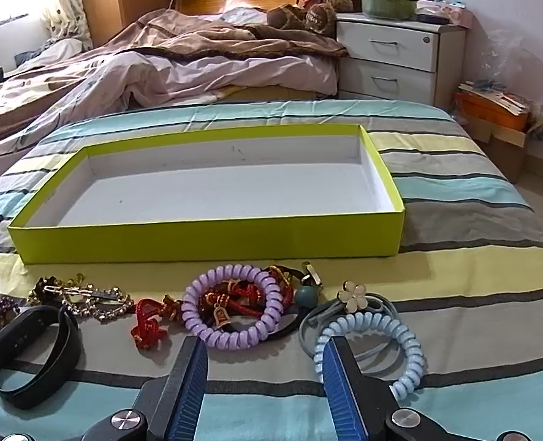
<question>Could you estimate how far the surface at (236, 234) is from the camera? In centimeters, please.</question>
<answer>22.3</answer>
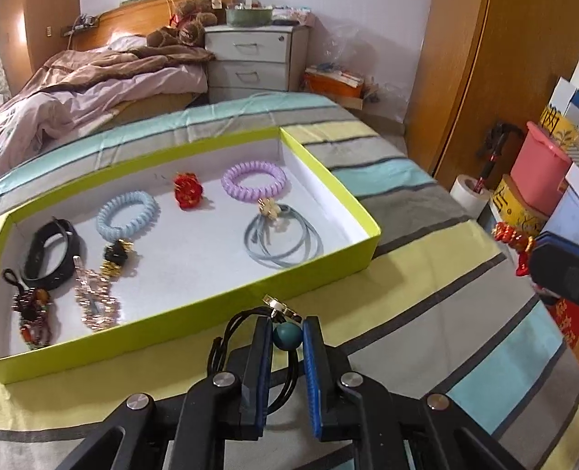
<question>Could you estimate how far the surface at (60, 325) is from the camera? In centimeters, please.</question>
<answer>13.0</answer>
